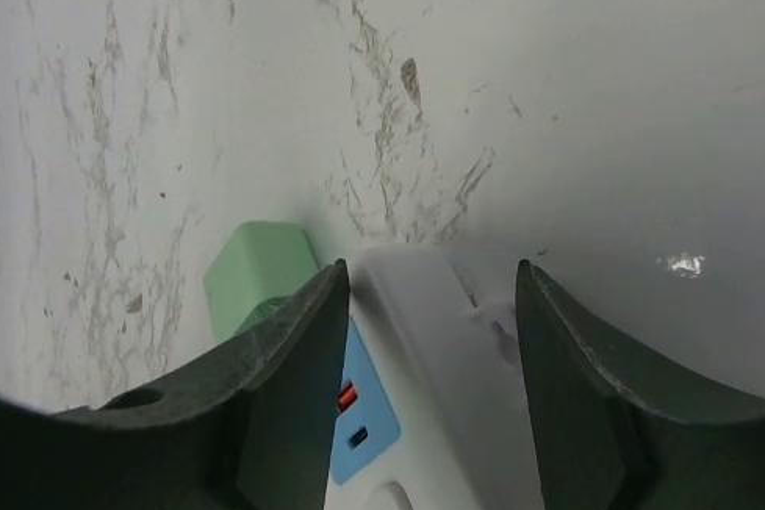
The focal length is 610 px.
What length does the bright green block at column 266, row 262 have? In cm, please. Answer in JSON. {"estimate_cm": 4.3}
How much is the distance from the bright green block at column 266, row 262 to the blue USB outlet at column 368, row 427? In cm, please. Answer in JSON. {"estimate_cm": 7.8}
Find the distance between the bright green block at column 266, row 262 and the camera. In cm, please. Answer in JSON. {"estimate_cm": 20.3}
